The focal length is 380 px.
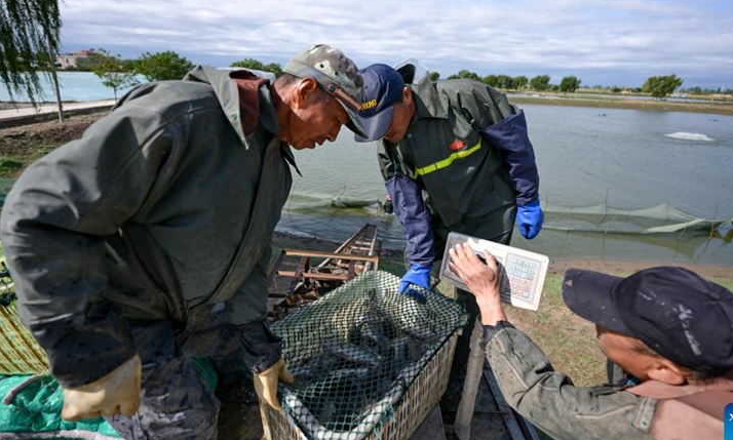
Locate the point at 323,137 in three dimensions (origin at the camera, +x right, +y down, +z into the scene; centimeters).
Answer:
(-21, -40, 186)

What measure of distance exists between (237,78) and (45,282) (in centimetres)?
105

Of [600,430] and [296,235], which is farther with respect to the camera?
[296,235]

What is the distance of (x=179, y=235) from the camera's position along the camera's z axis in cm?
151

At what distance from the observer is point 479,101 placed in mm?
2659

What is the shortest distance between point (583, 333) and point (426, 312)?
9.99ft

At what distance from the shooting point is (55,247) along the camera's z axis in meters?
1.16

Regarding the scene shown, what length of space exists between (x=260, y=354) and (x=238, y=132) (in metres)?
1.15

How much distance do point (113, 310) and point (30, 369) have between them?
207 cm

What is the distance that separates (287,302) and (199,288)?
2.13 meters

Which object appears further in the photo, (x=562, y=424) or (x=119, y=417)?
(x=119, y=417)

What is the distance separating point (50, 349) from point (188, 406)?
3.19 ft

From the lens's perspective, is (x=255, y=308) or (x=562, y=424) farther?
(x=255, y=308)

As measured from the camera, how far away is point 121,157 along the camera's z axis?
1224 mm

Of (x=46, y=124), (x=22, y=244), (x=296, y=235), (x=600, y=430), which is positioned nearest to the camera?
(x=22, y=244)

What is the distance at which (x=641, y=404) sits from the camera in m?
1.31

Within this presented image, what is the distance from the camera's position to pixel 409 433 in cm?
225

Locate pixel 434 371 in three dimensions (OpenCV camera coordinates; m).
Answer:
(0.42, 0.93, 2.33)

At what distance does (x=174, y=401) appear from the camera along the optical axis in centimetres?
201

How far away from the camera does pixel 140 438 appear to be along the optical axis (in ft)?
6.70

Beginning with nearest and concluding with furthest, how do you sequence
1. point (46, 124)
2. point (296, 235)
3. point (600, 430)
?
1. point (600, 430)
2. point (296, 235)
3. point (46, 124)

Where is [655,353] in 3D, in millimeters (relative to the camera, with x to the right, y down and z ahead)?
(1059, 487, 1370)

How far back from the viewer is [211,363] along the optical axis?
2892 millimetres
